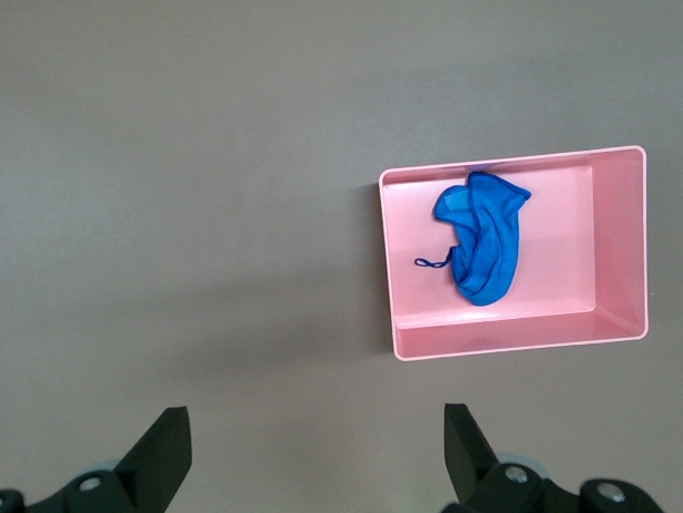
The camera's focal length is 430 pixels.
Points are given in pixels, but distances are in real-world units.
**Can you estimate how far the spot at pixel <398, 364> is from the spot at pixel <101, 413>? No need to be exact. Reply in plain English.**
~47 cm

**Find the distance between the spot at pixel <549, 462> and the camera. No need to be exact. Reply in plain English.**
Maybe 67 cm.

**Could you estimate how far the spot at pixel <298, 172> is from the camera? No need to be exact. Reply in plain English.**
Its depth is about 62 cm.

